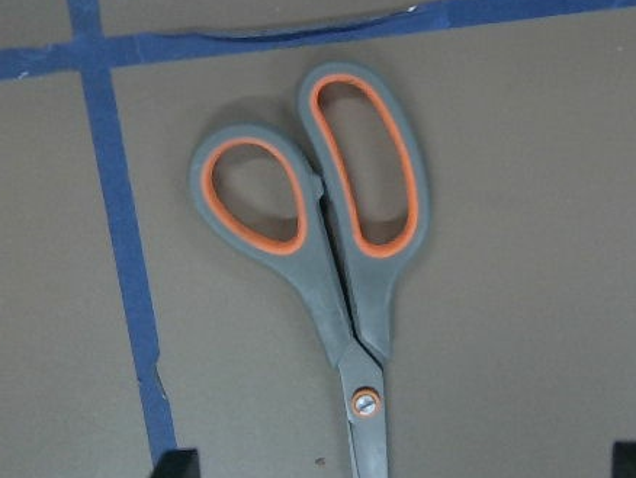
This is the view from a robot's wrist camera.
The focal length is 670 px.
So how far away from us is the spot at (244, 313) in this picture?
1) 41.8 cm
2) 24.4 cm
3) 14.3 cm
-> 2) 24.4 cm
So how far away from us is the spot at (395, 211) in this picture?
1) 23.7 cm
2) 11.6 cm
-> 1) 23.7 cm
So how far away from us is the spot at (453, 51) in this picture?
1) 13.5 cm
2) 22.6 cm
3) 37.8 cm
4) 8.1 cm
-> 2) 22.6 cm
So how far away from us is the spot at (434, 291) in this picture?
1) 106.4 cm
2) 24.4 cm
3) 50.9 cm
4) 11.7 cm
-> 2) 24.4 cm
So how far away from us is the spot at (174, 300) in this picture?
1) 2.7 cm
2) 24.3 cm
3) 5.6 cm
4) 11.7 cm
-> 2) 24.3 cm
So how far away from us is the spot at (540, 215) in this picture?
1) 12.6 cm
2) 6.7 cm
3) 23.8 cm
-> 3) 23.8 cm
